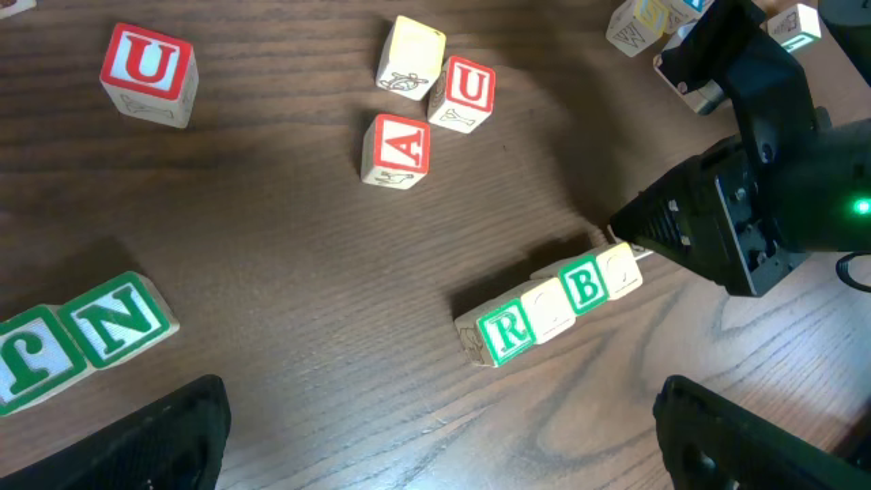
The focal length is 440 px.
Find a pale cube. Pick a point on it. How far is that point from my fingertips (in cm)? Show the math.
Where the fingertips would meet: at (434, 402), depth ~ 9.5 cm
Pale cube: at (413, 55), depth ~ 24.5 cm
Forward = object depth - fingertip depth = 24.5 - 9.5 = 15.0 cm
Right of the fingertips ~ -1.3 cm
Down from the fingertips ~ -14.0 cm
Distance = sqrt(forward**2 + right**2 + down**2) = sqrt(15.0**2 + (-1.3)**2 + (-14.0)**2) = 20.6 cm
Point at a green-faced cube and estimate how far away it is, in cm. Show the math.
Position in the image: (119, 319)
Edge pixels: (98, 286), (138, 354)
Size in the image = sqrt((138 - 98)**2 + (354 - 286)**2) = 79 px
Physical size ~ 3.1 cm
Distance = focal length * physical size / size in the image = 440 * 3.1 / 79 = 17.3 cm
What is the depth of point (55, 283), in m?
0.192
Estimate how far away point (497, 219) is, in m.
0.285
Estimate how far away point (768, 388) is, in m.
0.360
